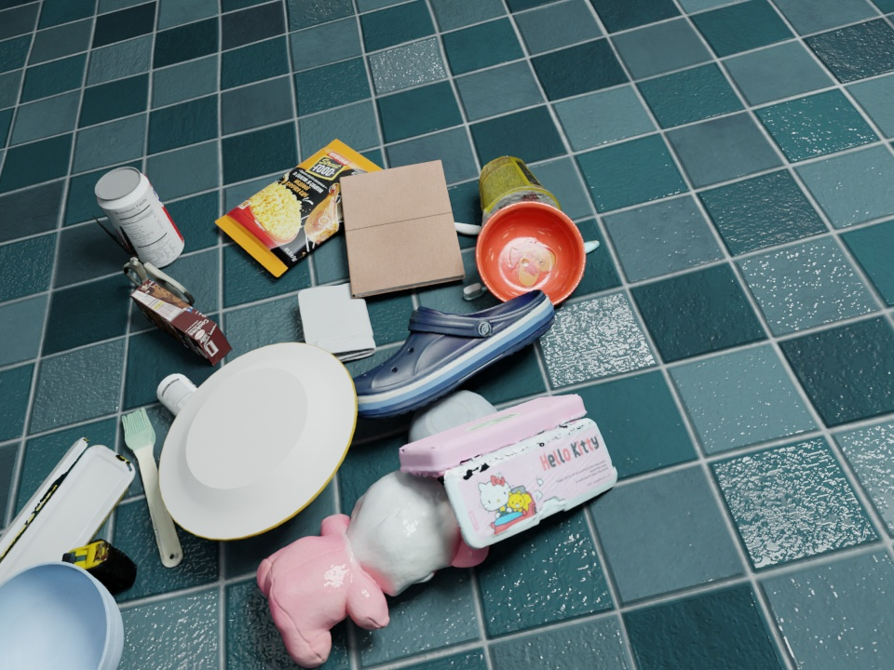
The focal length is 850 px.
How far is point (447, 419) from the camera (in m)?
0.891
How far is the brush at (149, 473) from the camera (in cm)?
95.4
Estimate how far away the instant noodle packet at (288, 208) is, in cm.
118.4
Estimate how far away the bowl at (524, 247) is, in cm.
101.4
